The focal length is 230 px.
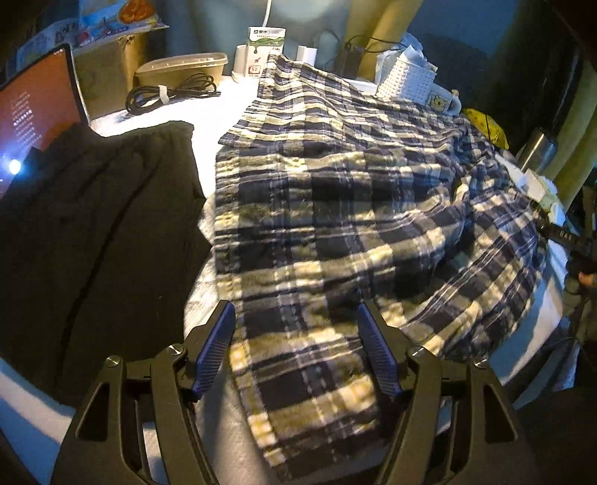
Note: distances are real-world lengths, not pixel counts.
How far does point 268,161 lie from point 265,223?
0.164ft

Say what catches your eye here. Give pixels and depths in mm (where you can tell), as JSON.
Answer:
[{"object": "screen", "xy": [33, 108]}, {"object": "black garment", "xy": [93, 231]}, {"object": "white table cover", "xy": [223, 108], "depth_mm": 262}]

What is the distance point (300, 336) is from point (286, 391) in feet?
0.100

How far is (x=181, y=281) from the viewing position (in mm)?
122

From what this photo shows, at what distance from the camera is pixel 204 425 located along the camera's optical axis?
0.083 meters

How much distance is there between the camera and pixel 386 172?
16.8 centimetres

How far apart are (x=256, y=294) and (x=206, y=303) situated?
1.20 inches

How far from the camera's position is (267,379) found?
98 millimetres

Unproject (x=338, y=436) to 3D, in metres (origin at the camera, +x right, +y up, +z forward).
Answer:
(0.020, -0.091, 0.081)

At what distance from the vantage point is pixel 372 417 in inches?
3.34

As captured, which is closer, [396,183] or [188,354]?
[188,354]

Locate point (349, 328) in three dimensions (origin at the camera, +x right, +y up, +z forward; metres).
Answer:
(0.030, -0.047, 0.121)

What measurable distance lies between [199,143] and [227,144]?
0.035 meters

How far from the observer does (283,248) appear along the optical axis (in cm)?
13.8

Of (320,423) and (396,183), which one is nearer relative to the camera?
(320,423)

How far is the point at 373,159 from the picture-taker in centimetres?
16.9

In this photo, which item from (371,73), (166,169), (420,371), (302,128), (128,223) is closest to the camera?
(420,371)

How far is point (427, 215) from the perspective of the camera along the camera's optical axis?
0.158m
